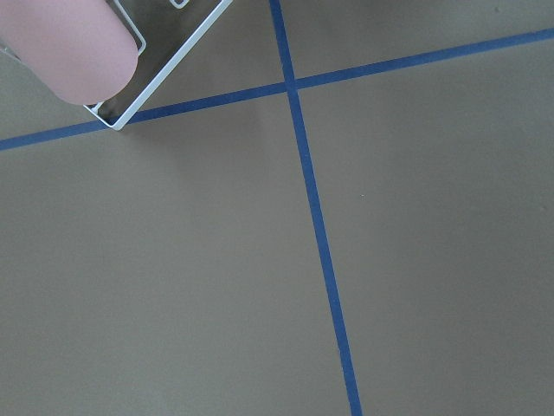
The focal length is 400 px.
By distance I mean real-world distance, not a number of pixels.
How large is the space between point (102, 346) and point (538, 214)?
16.78 inches

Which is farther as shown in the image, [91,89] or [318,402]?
[318,402]

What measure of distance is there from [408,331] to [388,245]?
0.081 meters

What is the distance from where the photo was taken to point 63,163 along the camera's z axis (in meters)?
0.384

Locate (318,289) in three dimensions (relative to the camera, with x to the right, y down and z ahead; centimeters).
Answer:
(3.8, 7.3, 37.6)

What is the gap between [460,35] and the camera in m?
0.378

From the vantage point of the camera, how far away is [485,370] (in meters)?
0.371

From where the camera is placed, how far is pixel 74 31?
0.887 ft

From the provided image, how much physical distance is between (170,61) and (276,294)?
0.237 metres

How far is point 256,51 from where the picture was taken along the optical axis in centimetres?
38.2

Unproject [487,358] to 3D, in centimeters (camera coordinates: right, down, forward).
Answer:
(19.4, 13.7, 37.1)

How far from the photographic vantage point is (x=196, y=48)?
0.384 m

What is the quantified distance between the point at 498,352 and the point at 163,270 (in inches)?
12.62

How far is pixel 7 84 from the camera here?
38.7 cm

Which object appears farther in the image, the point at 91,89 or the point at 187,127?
the point at 187,127

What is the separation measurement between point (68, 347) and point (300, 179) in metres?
0.270

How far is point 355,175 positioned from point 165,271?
0.200 metres

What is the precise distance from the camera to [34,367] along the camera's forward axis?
1.249 feet

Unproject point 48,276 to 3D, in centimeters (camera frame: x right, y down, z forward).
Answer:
(-21.7, 6.3, 38.2)

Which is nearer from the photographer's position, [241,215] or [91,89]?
[91,89]

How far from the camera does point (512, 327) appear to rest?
371 mm
